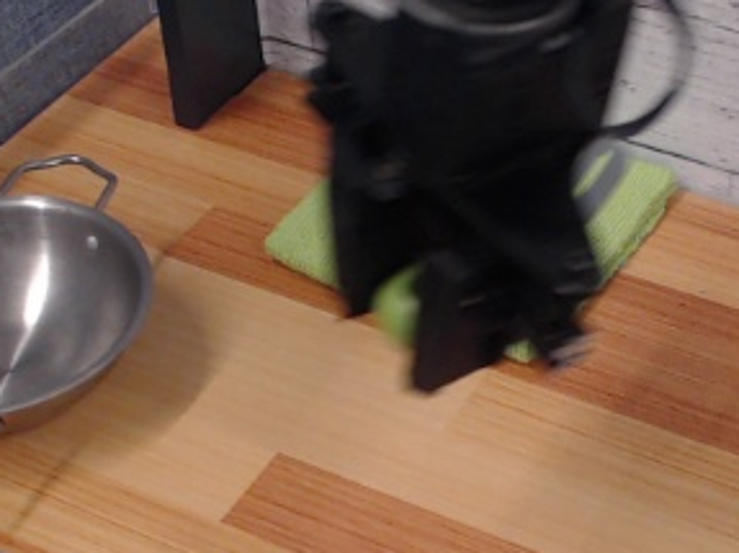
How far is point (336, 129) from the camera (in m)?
0.364
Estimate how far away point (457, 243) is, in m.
0.346
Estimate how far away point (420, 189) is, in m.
0.361
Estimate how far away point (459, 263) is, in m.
0.343
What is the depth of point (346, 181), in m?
0.367
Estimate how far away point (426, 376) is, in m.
0.377
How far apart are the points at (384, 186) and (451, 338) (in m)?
0.042
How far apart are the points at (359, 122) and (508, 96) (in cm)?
5.2
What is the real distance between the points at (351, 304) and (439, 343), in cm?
4.2
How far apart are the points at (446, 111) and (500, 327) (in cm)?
7.2
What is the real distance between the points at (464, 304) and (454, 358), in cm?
2.1
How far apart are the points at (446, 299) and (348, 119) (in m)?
0.051
